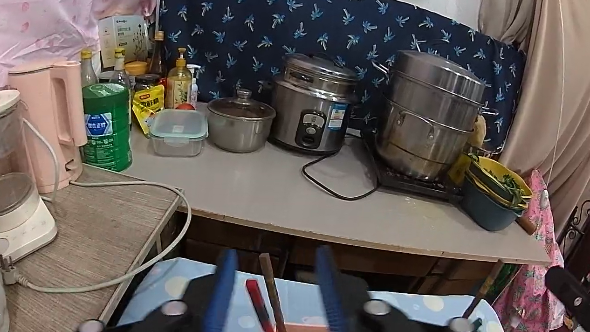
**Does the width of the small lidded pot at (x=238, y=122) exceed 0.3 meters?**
No.

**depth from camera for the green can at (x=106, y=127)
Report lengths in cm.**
About 51.3 centimeters.

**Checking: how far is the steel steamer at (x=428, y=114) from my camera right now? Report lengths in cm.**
About 62.5 centimeters.

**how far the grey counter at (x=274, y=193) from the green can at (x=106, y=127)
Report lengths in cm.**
About 39.1 centimeters.

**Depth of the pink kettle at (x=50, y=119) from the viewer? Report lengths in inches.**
About 15.0 inches.

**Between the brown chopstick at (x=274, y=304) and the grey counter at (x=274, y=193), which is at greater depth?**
The grey counter.

